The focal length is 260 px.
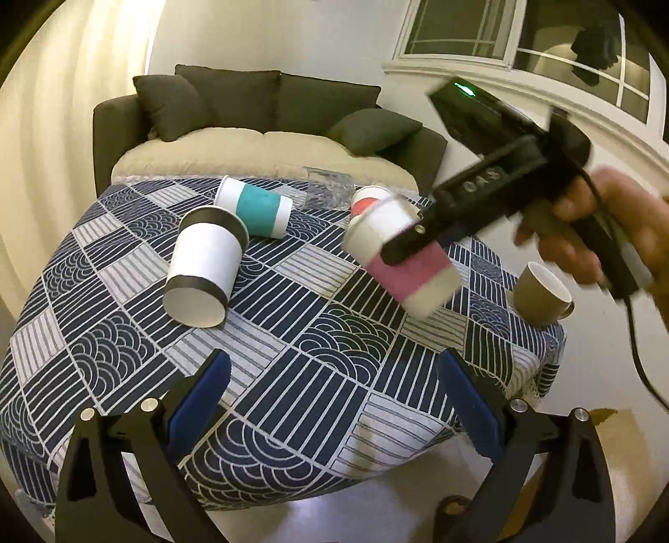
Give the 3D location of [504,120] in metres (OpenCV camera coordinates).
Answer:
(0.116, -0.110, 0.124)

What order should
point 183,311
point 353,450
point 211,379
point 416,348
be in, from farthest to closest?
point 416,348 → point 183,311 → point 353,450 → point 211,379

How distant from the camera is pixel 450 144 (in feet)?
2.918

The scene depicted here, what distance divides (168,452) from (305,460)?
111 mm

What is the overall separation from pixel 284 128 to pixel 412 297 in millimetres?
1233

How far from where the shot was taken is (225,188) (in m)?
0.267

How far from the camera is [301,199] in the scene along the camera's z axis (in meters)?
0.435

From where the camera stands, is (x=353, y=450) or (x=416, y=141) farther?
(x=416, y=141)

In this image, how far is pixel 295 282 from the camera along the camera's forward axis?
0.273 m

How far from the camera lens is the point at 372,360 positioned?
21.6 centimetres

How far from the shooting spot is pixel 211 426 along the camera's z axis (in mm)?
137

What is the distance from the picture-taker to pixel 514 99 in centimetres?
56.1

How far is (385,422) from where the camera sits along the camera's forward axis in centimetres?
17.1

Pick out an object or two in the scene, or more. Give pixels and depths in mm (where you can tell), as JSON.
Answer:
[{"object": "brown mug", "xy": [542, 292], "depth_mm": 285}, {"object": "pink band", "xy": [412, 275]}, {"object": "teal-banded cup", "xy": [254, 207], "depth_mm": 280}, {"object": "patterned tablecloth", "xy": [293, 333], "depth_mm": 219}, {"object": "clear glass", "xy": [325, 192]}, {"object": "sofa", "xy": [267, 125], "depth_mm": 1081}]

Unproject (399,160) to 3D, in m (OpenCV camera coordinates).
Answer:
(0.274, -0.520, 1.020)

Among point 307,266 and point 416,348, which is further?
point 307,266

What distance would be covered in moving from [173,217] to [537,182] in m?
0.410

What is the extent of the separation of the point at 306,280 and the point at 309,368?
0.110 metres
